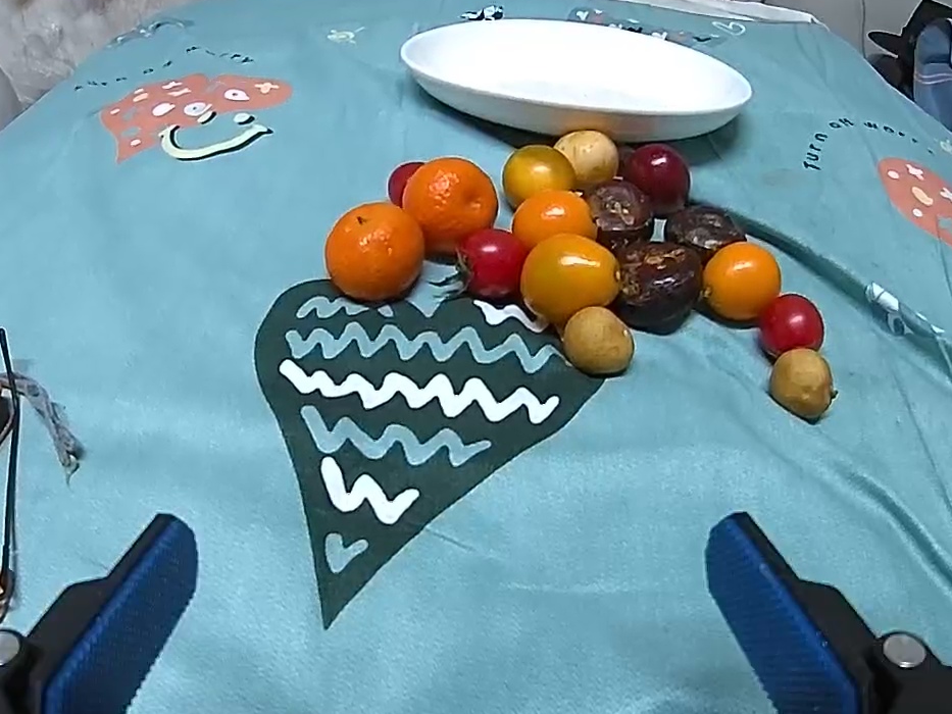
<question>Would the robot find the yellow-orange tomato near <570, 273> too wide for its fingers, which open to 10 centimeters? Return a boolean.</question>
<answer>false</answer>
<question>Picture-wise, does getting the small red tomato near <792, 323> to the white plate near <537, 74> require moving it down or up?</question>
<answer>up</answer>
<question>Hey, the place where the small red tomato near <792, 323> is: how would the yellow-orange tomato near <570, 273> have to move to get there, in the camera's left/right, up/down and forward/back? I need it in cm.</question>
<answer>9.5 centimeters to the right, then 1.9 centimeters down, then 1.0 centimeters back</answer>
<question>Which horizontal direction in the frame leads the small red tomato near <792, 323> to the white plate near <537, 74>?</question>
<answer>left</answer>
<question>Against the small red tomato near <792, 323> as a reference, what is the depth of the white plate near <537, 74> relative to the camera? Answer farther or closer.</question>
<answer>farther</answer>
